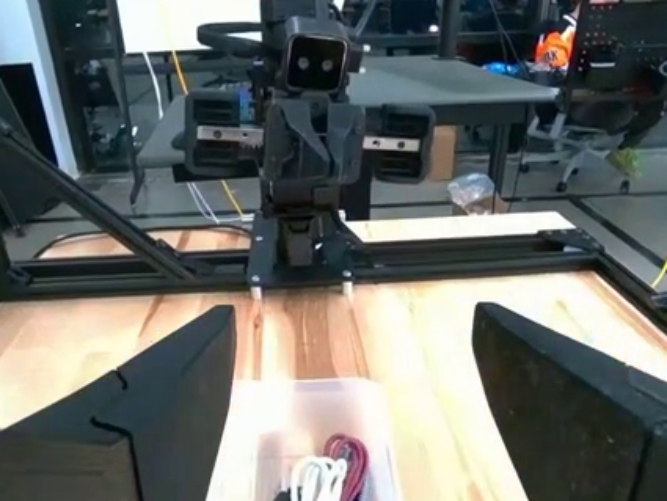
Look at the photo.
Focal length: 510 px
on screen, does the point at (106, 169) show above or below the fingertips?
above
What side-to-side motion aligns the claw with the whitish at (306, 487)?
left by 0.6 inches
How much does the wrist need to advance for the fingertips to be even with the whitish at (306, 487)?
5.2 inches
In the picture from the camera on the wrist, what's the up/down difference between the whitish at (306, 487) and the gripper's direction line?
down by 7.4 inches
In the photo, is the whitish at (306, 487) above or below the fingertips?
below
